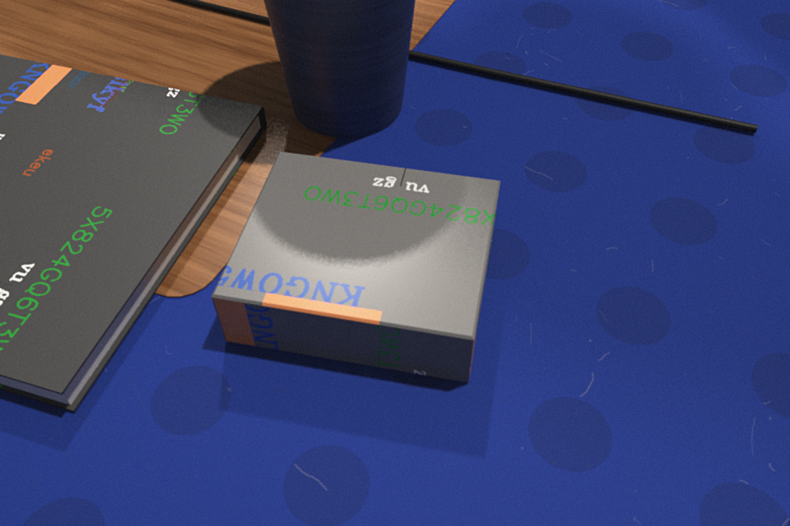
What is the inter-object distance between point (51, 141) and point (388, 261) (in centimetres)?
16.2

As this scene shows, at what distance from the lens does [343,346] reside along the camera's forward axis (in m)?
0.24

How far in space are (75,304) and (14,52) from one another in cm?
18.9

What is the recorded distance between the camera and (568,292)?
10.55 inches

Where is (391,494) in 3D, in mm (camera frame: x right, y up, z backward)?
(-1, -69, -219)

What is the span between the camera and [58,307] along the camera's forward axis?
9.82 inches

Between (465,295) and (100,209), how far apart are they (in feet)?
0.48

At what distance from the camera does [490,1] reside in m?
0.40

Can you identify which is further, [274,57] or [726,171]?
[274,57]

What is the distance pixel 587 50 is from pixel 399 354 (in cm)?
21.0

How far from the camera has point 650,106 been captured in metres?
0.33

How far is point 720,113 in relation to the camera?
33.5 cm

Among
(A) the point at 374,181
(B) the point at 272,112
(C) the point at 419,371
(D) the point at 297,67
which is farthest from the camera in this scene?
(B) the point at 272,112

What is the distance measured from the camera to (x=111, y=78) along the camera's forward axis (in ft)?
1.10

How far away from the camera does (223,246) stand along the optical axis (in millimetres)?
283

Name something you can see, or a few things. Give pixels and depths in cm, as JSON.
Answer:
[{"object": "box", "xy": [362, 265], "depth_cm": 24.3}]

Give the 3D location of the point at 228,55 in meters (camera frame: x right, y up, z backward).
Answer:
(-0.083, 0.103, -0.366)
